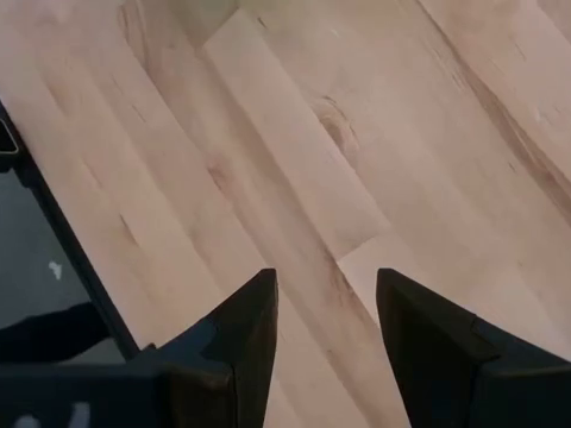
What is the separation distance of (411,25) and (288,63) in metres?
0.083

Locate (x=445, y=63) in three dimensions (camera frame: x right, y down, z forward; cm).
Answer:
(9.8, -9.2, 23.2)

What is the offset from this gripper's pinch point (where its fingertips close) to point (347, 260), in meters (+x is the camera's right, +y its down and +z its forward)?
(0.030, 0.013, 0.153)

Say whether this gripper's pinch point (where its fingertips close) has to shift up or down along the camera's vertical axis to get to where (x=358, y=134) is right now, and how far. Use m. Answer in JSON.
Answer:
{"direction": "up", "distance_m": 0.072}

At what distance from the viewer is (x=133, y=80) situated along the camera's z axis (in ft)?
1.042

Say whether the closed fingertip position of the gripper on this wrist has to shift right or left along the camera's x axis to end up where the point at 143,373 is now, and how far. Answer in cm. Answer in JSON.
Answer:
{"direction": "left", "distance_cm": 2.6}

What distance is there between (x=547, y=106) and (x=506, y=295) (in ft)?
0.370

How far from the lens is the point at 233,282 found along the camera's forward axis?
296 mm

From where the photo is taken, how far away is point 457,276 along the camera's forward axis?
0.237 metres

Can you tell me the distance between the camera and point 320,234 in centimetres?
26.8

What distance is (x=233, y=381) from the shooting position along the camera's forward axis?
0.055 metres

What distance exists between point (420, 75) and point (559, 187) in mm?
104

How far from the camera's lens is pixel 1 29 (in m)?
0.369

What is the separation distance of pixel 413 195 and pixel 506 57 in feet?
0.313

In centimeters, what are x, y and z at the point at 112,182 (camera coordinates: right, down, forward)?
(-14.9, -2.7, 33.3)

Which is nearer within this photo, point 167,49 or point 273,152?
point 273,152

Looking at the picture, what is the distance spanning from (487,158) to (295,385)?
0.205m

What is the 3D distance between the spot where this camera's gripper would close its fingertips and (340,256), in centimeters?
15.8

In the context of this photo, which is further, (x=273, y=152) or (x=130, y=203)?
(x=130, y=203)

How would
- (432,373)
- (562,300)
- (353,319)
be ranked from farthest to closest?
(353,319) → (562,300) → (432,373)

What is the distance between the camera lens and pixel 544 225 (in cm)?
21.8

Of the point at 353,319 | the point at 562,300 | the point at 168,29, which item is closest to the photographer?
the point at 562,300

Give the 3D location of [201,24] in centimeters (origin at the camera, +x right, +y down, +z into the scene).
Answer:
(-6.3, -14.3, 29.1)

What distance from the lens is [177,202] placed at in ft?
1.017

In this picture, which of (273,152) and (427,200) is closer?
(427,200)

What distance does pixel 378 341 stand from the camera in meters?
0.258

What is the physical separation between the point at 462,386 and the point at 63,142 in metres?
0.380
